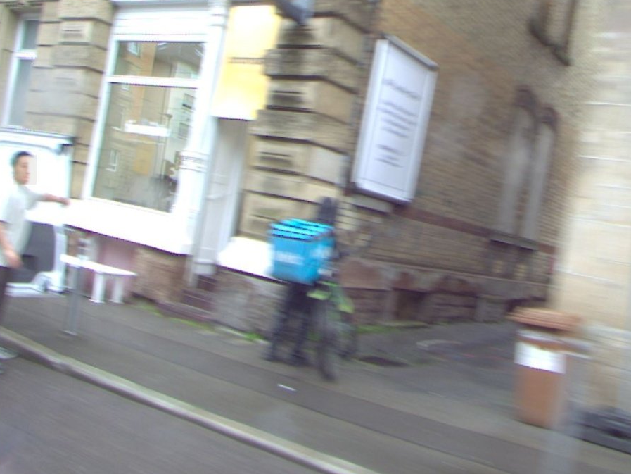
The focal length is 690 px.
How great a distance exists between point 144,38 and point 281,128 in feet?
11.1

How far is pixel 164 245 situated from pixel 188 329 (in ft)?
4.99

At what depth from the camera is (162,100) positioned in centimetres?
1166

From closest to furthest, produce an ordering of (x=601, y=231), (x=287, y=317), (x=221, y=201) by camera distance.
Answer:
(x=601, y=231) → (x=287, y=317) → (x=221, y=201)

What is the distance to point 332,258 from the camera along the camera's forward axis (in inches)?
288

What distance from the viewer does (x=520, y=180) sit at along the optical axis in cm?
1231

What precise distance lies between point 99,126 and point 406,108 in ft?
15.3

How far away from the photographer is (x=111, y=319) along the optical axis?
26.5 ft

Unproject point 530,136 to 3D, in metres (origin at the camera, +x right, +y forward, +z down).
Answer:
(3.95, 12.37, -1.76)

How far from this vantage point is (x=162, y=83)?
9872 mm

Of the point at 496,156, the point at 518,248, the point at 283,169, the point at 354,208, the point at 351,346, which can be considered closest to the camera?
the point at 351,346

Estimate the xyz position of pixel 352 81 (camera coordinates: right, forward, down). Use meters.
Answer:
(0.43, 8.01, -1.73)

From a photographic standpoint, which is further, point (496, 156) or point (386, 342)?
point (496, 156)

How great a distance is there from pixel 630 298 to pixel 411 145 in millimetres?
4211

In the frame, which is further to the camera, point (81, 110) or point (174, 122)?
point (174, 122)

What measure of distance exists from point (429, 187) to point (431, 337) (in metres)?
2.05

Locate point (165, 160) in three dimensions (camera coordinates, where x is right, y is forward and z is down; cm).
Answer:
(-245, 1190, -123)

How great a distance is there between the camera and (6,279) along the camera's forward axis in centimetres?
614

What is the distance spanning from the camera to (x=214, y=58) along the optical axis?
29.9 ft

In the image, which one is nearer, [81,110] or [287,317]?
[287,317]

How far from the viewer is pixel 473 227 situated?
36.6ft

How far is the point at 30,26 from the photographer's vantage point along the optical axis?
41.4 feet

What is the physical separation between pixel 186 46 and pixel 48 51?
2652mm
